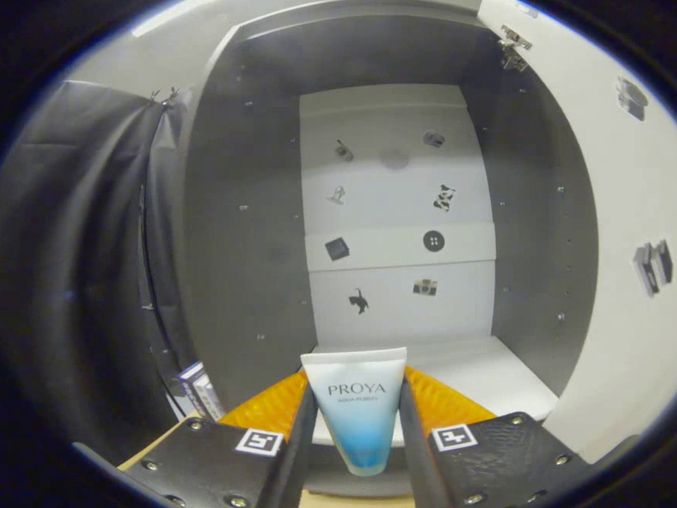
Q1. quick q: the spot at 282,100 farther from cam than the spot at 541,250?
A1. Yep

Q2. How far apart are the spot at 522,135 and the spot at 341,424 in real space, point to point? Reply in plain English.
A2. Around 41.5 centimeters, point to point.

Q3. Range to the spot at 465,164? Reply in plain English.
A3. That's 42.1 centimeters.

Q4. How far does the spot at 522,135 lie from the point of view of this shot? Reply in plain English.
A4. It's roughly 24.3 centimeters from the lens.

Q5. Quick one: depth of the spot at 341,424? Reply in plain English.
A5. Roughly 10.4 centimeters.

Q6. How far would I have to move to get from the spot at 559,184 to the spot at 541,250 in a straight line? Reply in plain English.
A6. Looks like 10.8 centimeters.

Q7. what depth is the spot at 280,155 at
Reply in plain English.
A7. Approximately 37.8 centimeters.

